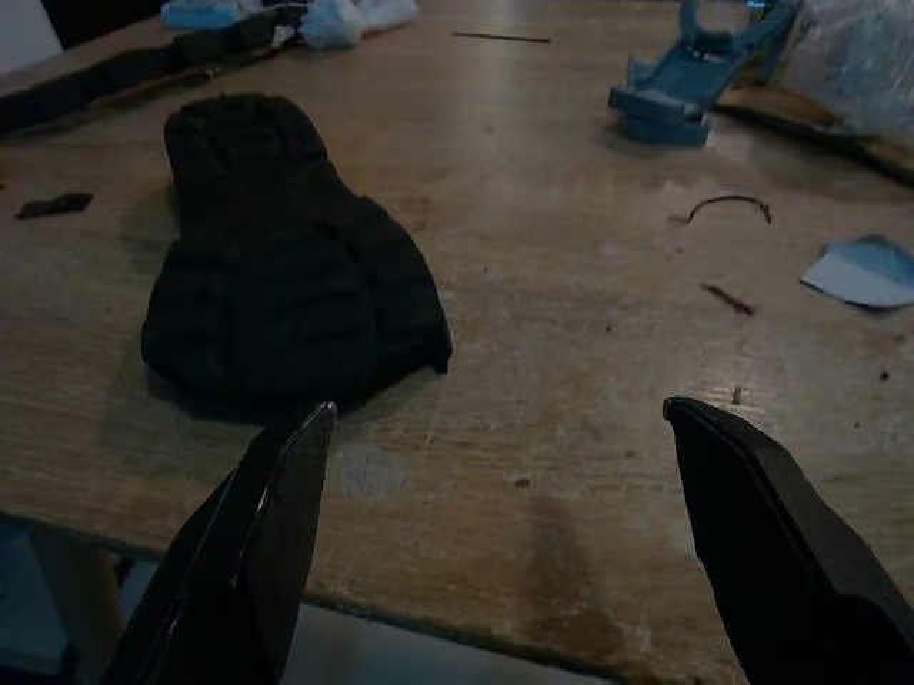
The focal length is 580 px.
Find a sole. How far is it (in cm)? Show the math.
Pixel: (279, 264)
Edges: (171, 245), (432, 274)
Size in the image = sqrt((432 - 171)^2 + (274 - 245)^2) = 263 px
Actual size: about 9.6 cm
Depth = focal length * actual size / size in the image = 580 * 9.6 / 263 = 21.2 cm
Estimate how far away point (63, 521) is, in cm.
16.3
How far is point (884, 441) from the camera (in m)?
0.174
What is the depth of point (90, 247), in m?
0.278
